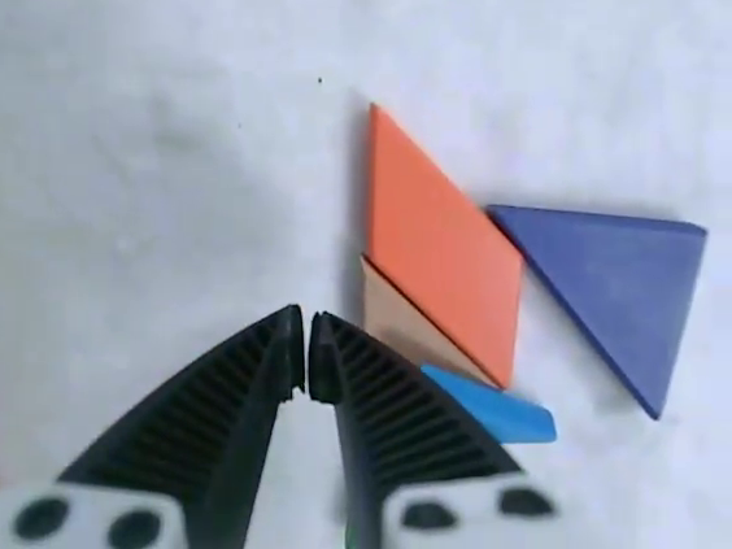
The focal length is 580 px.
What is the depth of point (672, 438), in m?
0.152
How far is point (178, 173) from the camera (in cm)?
13.6
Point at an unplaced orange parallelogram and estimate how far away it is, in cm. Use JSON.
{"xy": [440, 252], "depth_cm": 13.1}
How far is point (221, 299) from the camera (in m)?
0.145
